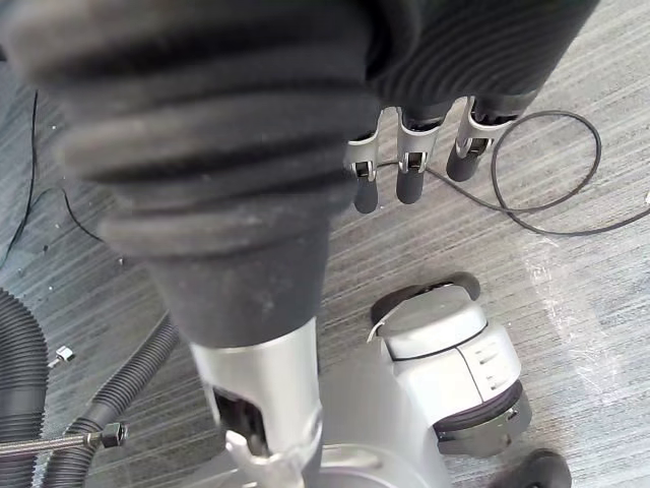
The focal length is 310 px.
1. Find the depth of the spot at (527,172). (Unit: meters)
0.53 meters
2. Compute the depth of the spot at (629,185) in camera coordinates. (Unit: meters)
0.49 meters
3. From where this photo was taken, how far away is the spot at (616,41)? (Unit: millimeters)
507 millimeters
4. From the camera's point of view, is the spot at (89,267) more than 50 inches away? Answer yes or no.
no
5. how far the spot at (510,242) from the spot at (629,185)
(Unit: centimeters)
20 centimeters
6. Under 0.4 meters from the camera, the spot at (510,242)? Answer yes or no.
no
